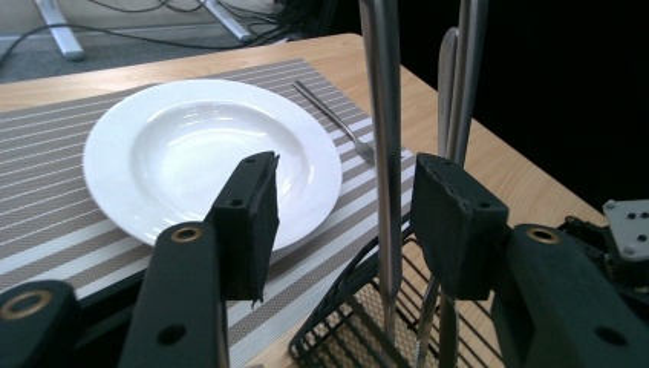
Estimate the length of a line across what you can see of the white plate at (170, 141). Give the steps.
Actual size ≈ 20.6 cm
Opposite edges: (83, 158), (340, 168)
Apparent size = sqrt((340 - 83)^2 + (168 - 158)^2) = 257 px
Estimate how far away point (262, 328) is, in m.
0.235
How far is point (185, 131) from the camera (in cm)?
32.2
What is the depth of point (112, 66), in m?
1.333
